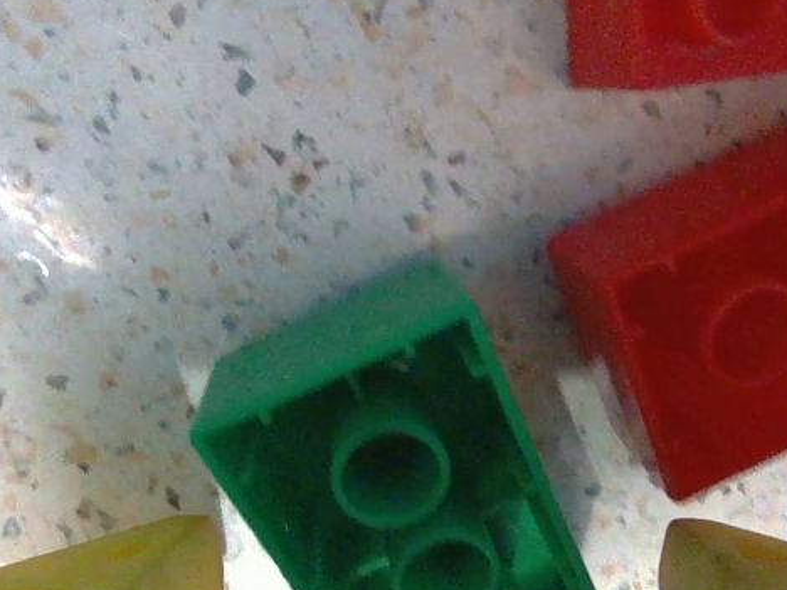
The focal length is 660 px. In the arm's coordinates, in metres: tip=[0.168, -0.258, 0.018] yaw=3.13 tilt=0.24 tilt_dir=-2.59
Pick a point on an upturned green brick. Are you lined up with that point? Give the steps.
Upturned green brick: at (412, 500)
Going straight down, the gripper lands at: (437, 553)
Error right in the picture: about -0.005 m
Error up in the picture: about 0.018 m
Picture right, in the arm's axes = (cos(yaw), sin(yaw)) = (cos(3.13), sin(3.13)) = (-1.000, 0.012)
Picture up, in the arm's axes = (-sin(yaw), cos(yaw)) = (-0.012, -1.000)
Move = error right * picture right + error up * picture up = -0.005 * (-1.000, 0.012) + 0.018 * (-0.012, -1.000) = (0.005, -0.018) m
New position = tip + move = (0.168, -0.258) + (0.005, -0.018) = (0.173, -0.276) m
Distance to move = sqrt(0.005^2 + (-0.018)^2) = 0.019 m
Lined up (within 0.02 m)? 0.019 < 0.02, so yes
